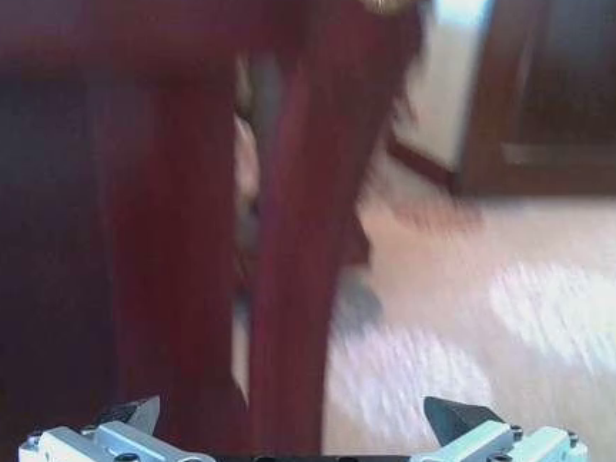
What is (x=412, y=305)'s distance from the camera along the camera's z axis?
4.318 feet

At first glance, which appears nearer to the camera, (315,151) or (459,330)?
(315,151)

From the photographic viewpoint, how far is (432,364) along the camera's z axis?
3.675 feet

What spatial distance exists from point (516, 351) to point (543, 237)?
65.0 centimetres

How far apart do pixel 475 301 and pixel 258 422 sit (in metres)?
0.987

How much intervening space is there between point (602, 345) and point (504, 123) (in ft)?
2.867

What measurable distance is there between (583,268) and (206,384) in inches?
45.86

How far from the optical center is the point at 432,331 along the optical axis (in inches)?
48.26

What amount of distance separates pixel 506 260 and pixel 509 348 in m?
0.426

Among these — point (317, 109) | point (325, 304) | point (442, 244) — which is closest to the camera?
point (317, 109)

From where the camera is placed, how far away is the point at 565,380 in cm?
112.3

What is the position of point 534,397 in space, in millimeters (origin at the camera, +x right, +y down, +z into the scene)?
(427, 316, 1062)

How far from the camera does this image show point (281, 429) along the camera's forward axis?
1.567ft

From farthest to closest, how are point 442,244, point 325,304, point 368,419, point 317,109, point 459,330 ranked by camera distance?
point 442,244 → point 459,330 → point 368,419 → point 325,304 → point 317,109

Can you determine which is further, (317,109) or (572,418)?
(572,418)

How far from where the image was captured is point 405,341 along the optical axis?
1182 mm

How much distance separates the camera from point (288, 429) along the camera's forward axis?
0.480 m

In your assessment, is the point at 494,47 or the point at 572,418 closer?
the point at 572,418

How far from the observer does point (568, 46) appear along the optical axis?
1.810 m

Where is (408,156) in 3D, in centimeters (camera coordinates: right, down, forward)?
(38.7, -28.7, 223.8)

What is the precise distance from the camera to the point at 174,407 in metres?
0.837

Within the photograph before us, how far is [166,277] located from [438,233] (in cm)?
109.9

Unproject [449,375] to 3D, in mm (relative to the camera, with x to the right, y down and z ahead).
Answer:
(276, 284, 1093)
